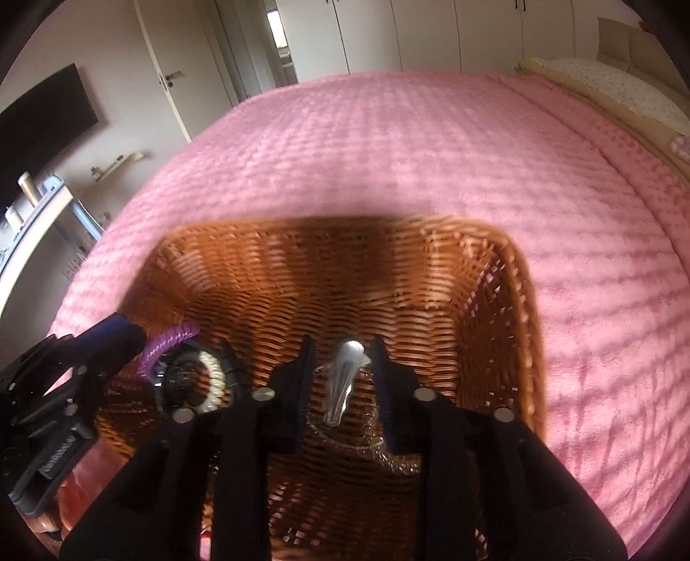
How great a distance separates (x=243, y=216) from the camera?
0.302 m

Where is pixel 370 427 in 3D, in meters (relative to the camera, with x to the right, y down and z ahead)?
(0.015, 0.081, 0.131)

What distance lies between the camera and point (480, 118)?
407 mm

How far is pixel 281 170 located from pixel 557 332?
385 millimetres

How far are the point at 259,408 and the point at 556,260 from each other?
0.259 metres

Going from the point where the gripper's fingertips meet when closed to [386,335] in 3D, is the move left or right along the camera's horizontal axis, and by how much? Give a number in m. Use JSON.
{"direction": "right", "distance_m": 0.027}

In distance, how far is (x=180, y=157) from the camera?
59.4cm

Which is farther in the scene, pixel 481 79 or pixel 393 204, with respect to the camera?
pixel 481 79

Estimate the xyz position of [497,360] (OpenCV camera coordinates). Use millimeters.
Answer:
(78, 40, 114)

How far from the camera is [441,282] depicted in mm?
172

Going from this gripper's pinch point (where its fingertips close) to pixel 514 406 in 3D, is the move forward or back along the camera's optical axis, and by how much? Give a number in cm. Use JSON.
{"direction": "back", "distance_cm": 4.2}

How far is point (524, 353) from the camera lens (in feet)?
0.310

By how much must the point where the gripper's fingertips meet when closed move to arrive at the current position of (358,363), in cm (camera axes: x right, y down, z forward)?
(0.6, 0.7, 0.7)

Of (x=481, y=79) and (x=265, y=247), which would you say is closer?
(x=265, y=247)

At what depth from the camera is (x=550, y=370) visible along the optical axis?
0.449 ft

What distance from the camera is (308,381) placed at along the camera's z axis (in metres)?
0.086

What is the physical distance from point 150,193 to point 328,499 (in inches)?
25.58

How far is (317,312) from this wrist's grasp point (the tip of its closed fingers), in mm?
69

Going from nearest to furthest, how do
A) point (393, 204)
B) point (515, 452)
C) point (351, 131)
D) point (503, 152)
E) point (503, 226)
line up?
point (515, 452) → point (503, 226) → point (393, 204) → point (503, 152) → point (351, 131)

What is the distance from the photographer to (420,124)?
402 millimetres

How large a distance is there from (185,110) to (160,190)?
1826 millimetres

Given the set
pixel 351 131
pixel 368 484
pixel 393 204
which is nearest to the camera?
pixel 368 484

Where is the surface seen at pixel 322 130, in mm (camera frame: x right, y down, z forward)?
(-39, -279, 440)

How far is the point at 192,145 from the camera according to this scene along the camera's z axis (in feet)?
2.095

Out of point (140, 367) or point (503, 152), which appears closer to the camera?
point (140, 367)

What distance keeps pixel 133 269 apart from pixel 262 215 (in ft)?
0.706

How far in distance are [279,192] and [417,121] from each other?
0.293 metres
